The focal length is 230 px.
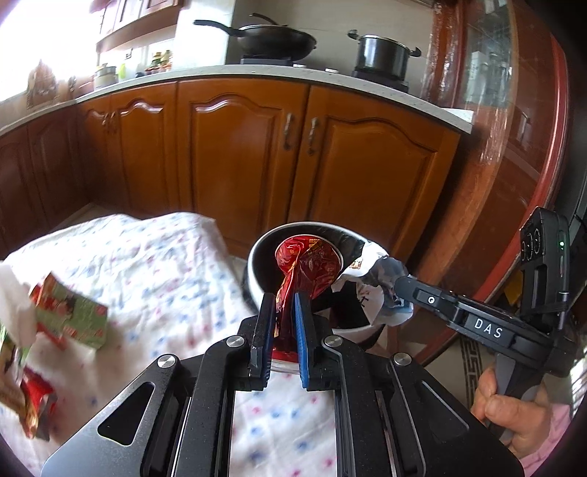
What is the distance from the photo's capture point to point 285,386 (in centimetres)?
16.9

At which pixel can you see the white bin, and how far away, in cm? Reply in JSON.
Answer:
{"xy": [256, 257], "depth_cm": 27.3}

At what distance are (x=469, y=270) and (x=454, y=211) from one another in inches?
7.52

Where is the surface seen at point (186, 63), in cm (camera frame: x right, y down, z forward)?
(-45.1, -83.2, 74.2)

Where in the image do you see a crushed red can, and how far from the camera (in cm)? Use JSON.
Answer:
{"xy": [306, 265], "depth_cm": 13.0}

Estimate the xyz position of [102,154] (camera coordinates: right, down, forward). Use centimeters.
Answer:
(-90.7, -43.7, 80.9)

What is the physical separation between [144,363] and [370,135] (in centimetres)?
63.7

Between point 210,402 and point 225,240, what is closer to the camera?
point 210,402

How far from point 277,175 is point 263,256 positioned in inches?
16.60

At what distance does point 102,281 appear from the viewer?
219 millimetres

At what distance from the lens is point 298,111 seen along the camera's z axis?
0.529 metres

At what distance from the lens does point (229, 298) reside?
0.239 meters

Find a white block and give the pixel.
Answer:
(14, 297)

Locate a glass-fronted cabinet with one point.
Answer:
[514, 146]

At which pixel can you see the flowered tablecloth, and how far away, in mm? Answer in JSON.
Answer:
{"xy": [146, 275], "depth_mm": 244}

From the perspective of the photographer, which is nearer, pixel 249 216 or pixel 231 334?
pixel 231 334

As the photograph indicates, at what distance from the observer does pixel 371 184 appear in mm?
588

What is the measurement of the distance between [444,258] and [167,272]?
2.238ft

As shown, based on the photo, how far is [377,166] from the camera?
1.820 ft

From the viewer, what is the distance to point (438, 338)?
16.05 inches

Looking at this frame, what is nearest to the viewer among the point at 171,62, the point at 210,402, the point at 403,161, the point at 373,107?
the point at 210,402

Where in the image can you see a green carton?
(72, 312)

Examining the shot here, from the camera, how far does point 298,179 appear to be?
64.3 centimetres
